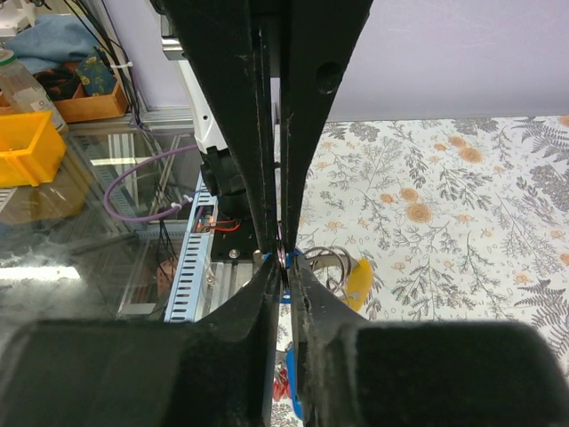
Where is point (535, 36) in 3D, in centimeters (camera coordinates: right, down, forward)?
(45.9, -33.6, 63.7)

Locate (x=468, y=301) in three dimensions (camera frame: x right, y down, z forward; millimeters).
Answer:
(235, 109, 449)

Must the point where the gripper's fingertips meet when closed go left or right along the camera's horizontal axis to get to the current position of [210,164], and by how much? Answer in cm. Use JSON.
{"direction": "left", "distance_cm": 9.5}

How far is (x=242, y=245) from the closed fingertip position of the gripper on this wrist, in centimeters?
37.0

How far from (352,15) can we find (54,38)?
975 mm

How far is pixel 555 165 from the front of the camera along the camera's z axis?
1.968 feet

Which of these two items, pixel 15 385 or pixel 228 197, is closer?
pixel 15 385

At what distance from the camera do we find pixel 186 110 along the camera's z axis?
753 millimetres

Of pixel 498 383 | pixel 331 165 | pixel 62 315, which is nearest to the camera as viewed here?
pixel 498 383

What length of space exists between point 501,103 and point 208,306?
0.732 m

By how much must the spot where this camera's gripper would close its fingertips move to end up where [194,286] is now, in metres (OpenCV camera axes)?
(-0.129, 0.078, 0.332)

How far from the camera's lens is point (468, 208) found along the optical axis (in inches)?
21.53

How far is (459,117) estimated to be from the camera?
2.290ft

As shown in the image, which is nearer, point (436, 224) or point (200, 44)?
point (200, 44)

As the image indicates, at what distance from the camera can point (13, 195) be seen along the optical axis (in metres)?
0.617

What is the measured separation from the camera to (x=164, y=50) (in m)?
0.144

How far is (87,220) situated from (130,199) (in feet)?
0.243

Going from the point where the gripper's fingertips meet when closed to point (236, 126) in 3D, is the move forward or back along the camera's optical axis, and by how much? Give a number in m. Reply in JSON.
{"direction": "back", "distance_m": 0.042}

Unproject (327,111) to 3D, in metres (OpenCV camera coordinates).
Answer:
(0.012, -0.033, 0.108)

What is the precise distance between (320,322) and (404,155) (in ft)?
2.002

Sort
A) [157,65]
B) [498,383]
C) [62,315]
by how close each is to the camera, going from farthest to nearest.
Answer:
[157,65] > [62,315] > [498,383]

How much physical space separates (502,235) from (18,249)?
0.742 m

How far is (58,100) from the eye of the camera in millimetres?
697

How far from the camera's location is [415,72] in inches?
27.34

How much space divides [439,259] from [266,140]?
447 millimetres

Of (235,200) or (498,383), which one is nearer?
(498,383)

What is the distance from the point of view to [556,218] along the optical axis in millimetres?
527
